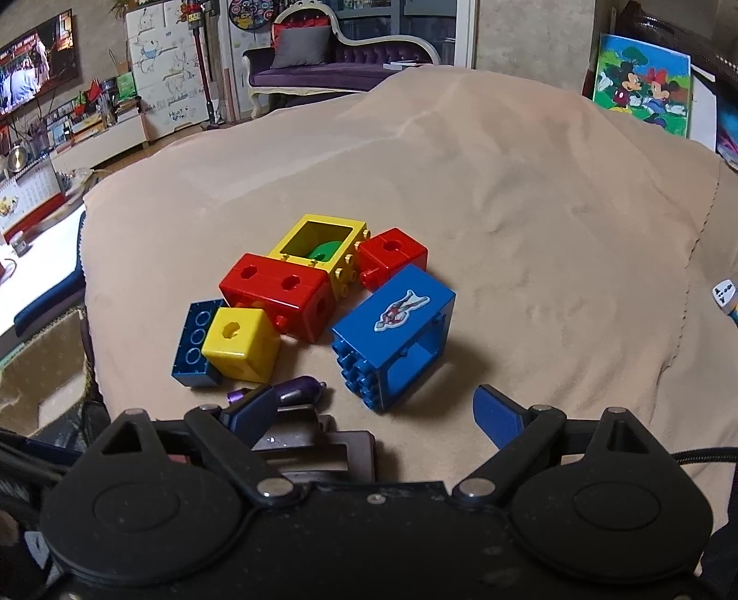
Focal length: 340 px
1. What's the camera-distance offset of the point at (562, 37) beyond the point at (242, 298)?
The point at (562, 37) is farther by 0.346 m.
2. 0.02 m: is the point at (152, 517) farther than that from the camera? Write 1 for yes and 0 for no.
1
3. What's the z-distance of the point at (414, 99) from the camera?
Roughly 0.593 m.
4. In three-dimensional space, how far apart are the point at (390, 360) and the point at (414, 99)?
Just about 0.614 m.
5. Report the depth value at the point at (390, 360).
Depth: 0.159 m.
